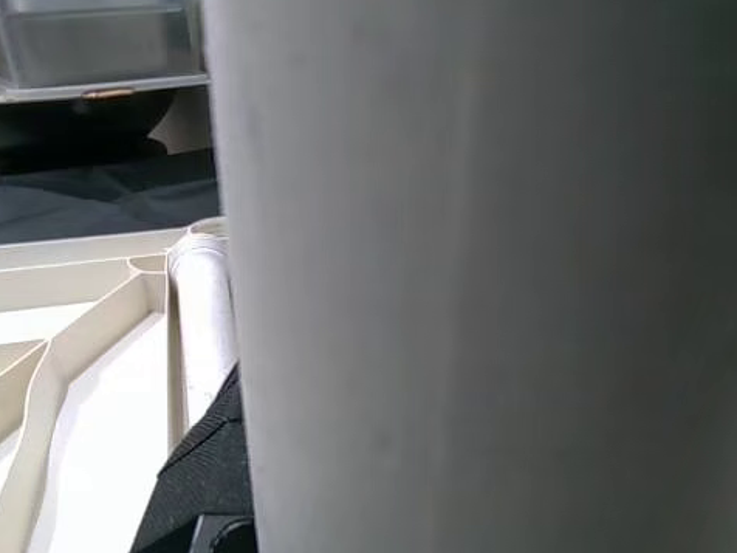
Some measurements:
### Estimate how far the spot at pixel <67, 477> lies from the spot at pixel <592, 17> in the physical scene. Measure in mm. Just the number.
327

### Tell which is farther away: the spot at pixel <579, 168> or the spot at pixel <67, 477>.
spot at pixel <67, 477>

### Quick check: how far is the spot at pixel <8, 550> from the spot at pixel <482, 147> in mm? Just the number.
292

### how far away is the spot at pixel <592, 358> from the camera in this shot
Measure in mm. Just the number.
46

### How far does the spot at pixel <8, 550> lie from the point of view of this shot in mm? Just the number.
257

### Work out how far the spot at pixel <579, 168> is from the spot at pixel <449, 487>. Measure in mm. Just the number.
27

### What's the camera depth reading for the spot at pixel <592, 17> in mm? Just the number.
37

